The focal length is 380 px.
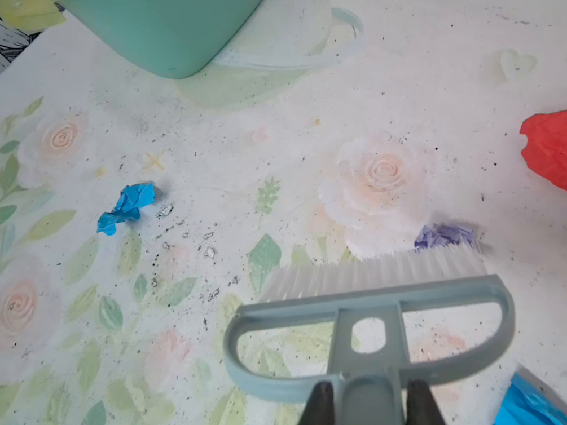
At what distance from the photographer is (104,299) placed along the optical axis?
398 mm

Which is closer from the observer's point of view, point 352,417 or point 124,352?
point 352,417

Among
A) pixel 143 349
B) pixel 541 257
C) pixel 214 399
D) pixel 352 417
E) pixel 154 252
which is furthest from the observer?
pixel 154 252

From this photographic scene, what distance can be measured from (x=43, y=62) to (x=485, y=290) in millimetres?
621

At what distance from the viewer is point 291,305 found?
0.150 m

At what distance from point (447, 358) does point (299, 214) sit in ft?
0.804

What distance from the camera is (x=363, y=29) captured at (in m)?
0.388

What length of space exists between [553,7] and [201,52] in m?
0.370

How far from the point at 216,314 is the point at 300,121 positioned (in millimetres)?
181

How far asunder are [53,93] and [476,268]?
55.6 cm

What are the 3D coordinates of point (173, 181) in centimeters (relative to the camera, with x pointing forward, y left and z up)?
(41.6, 10.4, 3.0)

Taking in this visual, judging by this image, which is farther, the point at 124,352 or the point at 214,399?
the point at 124,352

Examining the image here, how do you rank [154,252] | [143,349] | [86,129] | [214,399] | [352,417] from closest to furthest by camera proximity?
[352,417] → [214,399] → [143,349] → [154,252] → [86,129]

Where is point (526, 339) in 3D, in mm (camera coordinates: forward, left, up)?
(240, -169, -85)

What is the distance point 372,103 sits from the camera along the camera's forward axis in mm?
354

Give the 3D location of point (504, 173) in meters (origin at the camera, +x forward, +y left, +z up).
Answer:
(0.281, -0.182, 0.029)

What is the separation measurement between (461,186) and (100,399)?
1.116ft

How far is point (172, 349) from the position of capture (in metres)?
0.352

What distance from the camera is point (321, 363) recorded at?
0.970 ft

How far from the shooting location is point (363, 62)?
374 millimetres

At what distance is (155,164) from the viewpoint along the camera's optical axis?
1.421 ft

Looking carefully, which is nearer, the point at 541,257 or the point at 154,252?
the point at 541,257

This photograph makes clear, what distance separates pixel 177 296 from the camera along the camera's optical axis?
36.8cm
